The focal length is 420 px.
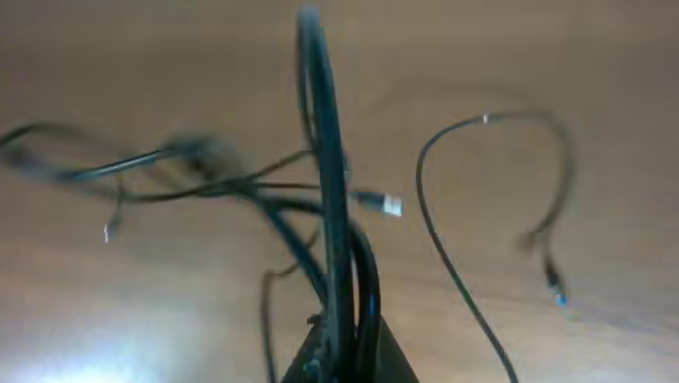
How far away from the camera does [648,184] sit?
0.374 meters

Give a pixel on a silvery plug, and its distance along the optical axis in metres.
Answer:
[390,206], 0.441 metres

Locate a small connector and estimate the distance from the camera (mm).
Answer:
[553,285], 388 mm

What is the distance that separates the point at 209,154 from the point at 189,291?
0.162m

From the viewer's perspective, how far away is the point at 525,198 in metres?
0.404

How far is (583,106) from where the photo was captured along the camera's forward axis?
0.398m

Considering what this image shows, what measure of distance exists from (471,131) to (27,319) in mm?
601

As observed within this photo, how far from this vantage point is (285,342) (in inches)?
17.95

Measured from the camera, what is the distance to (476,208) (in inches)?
16.37

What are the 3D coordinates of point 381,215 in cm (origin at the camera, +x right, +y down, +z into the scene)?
(4.6, 2.5, 44.3)

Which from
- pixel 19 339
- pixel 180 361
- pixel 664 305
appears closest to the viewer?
pixel 664 305

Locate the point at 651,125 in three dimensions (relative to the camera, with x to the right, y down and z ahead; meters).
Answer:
(0.297, -0.063, 0.379)

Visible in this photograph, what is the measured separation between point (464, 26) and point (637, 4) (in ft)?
0.557

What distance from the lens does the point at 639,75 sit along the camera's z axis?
38.7 cm

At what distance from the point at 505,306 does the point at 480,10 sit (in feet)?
1.017

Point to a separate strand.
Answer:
[428,213]

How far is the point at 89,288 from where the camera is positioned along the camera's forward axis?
1.764ft

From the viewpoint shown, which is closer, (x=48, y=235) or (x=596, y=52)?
(x=596, y=52)

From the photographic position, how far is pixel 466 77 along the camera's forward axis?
0.435 meters
